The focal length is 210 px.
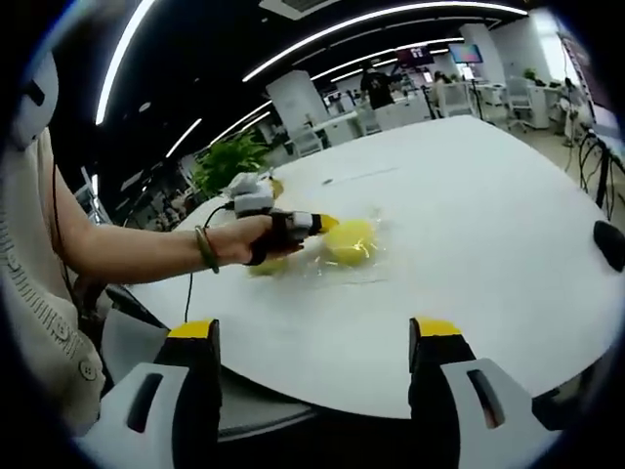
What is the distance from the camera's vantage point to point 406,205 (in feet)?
1.24

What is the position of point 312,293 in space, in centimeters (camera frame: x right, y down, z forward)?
(-0.1, 9.6, 30.8)

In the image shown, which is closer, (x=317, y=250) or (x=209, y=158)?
(x=317, y=250)

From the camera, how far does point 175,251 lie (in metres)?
0.23

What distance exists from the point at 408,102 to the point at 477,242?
306.9 centimetres

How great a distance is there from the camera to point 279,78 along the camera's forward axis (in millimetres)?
4321

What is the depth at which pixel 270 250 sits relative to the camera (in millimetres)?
330

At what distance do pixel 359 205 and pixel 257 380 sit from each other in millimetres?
399

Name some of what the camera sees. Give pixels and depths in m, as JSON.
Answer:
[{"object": "smooth white table", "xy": [469, 254], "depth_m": 0.222}, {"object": "rounded yellow silicone block", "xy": [350, 241], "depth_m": 0.317}]

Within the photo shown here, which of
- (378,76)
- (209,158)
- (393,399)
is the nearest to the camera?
(393,399)

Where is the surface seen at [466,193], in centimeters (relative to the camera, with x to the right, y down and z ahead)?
(29.6, -7.3, 31.6)

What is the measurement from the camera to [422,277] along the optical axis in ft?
0.79

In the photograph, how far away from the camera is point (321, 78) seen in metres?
4.52

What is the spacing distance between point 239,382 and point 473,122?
1.15 m

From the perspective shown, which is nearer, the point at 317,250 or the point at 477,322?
the point at 477,322

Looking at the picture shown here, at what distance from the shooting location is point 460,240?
24.7 cm

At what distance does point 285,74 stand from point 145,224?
5.59 metres

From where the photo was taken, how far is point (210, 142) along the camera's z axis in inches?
190.54
